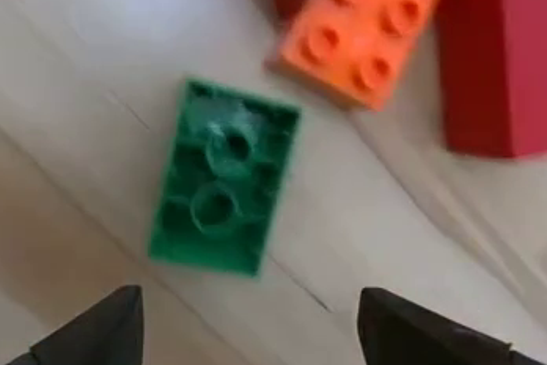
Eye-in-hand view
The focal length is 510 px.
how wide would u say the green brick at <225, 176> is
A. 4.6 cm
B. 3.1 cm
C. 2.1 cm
B
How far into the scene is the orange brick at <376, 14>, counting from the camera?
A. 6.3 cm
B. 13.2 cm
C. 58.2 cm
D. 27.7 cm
B
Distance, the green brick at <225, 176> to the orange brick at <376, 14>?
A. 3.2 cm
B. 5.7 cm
B
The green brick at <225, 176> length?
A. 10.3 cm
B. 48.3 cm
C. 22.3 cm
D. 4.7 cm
D
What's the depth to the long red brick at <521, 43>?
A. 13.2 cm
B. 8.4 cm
A
